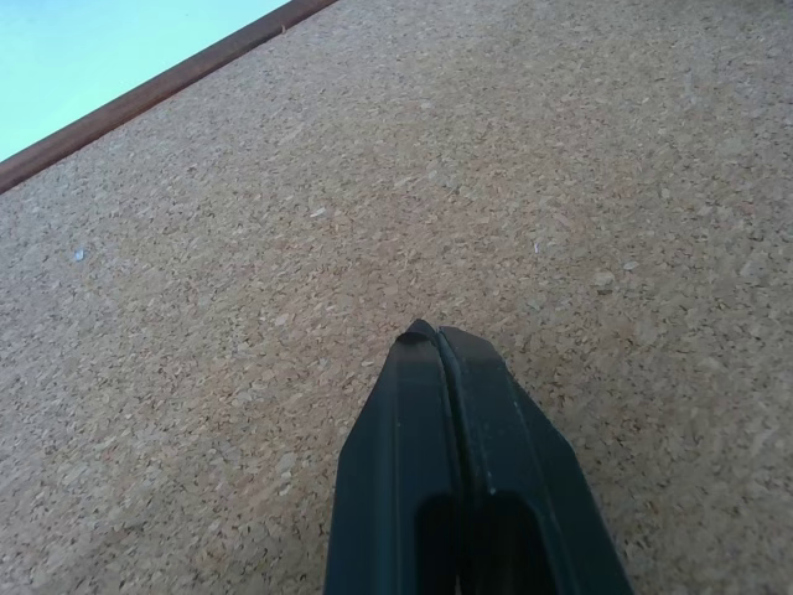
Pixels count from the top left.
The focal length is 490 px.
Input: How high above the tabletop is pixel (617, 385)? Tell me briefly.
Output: It's 0 inches up.
